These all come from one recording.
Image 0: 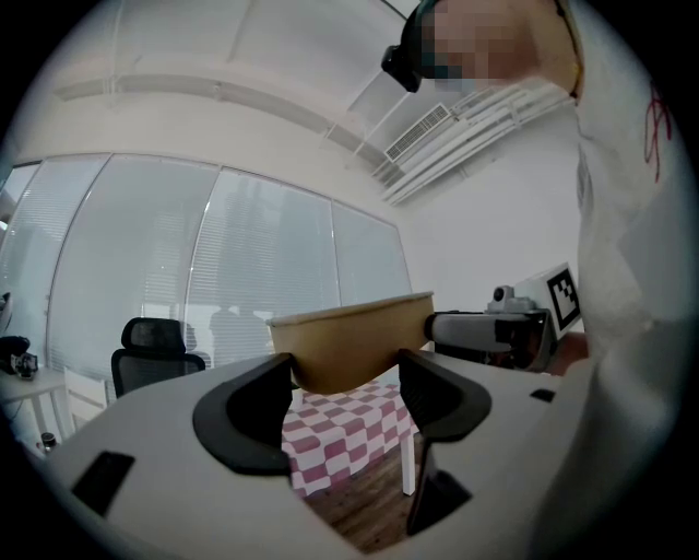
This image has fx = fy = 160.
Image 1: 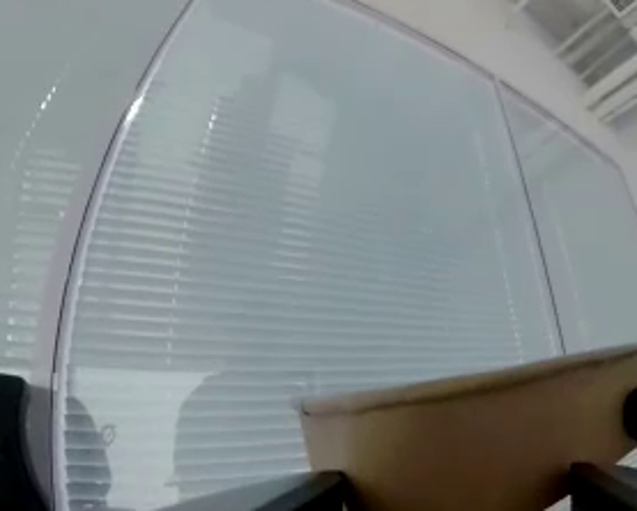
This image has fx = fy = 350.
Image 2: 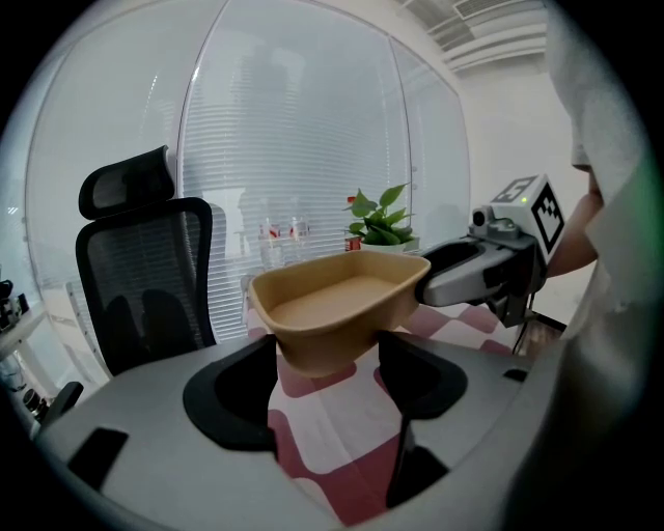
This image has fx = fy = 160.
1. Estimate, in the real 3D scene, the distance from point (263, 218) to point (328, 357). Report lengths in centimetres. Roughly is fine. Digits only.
43
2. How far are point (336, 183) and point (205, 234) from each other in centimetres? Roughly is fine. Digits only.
51
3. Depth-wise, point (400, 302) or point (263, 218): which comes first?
point (400, 302)
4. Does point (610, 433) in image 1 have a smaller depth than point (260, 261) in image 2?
yes
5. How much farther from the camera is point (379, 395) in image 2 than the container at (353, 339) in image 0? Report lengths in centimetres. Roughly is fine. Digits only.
5
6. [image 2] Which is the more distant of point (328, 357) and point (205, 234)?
point (205, 234)
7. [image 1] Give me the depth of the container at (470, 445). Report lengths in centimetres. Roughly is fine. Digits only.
7
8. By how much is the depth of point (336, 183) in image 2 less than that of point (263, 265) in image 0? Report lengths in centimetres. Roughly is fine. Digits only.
43
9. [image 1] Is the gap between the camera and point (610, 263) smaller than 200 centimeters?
yes
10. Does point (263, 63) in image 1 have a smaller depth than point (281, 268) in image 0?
yes
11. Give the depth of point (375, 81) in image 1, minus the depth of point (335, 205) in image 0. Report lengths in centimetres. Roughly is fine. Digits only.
-67
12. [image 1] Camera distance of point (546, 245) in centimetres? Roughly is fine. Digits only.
92
